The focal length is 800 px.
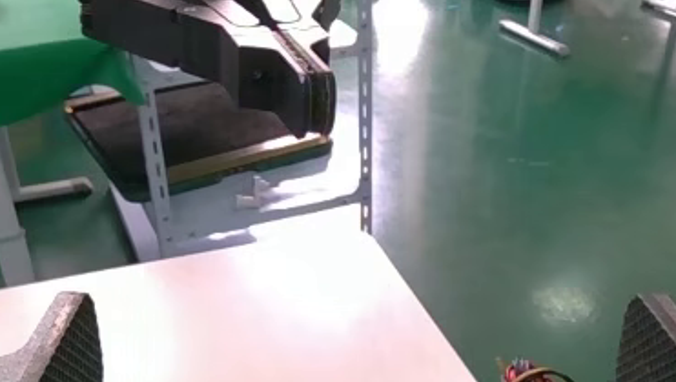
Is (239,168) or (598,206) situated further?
(598,206)

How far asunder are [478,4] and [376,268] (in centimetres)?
365.6

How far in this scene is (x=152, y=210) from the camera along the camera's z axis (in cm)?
169.0

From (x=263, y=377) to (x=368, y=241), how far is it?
12.31 inches

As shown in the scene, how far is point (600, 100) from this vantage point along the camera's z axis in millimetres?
3273

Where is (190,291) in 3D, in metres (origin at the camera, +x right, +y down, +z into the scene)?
(-0.193, 0.132, 1.021)

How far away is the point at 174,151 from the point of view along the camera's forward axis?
1.93m

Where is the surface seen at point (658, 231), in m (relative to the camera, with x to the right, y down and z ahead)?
(0.954, 0.126, 2.407)

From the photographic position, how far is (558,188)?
104.38 inches

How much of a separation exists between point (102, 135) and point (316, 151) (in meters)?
0.57

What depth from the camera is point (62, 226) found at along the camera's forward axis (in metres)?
2.47

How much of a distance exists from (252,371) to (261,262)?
224 mm

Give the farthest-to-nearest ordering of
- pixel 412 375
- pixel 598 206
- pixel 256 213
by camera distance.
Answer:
pixel 598 206 > pixel 256 213 > pixel 412 375

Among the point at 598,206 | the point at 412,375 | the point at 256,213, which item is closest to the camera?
the point at 412,375

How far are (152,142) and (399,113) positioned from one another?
5.484 ft

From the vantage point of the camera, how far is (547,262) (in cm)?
226.8

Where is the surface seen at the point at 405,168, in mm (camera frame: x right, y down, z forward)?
(228, -74, 2779)

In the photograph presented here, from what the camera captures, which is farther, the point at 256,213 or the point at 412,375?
the point at 256,213

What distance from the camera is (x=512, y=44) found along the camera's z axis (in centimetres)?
386.9

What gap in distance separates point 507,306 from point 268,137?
0.76 metres

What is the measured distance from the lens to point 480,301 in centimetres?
210.8

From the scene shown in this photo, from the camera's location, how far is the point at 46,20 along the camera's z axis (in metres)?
1.48

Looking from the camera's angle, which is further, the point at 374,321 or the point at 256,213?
the point at 256,213
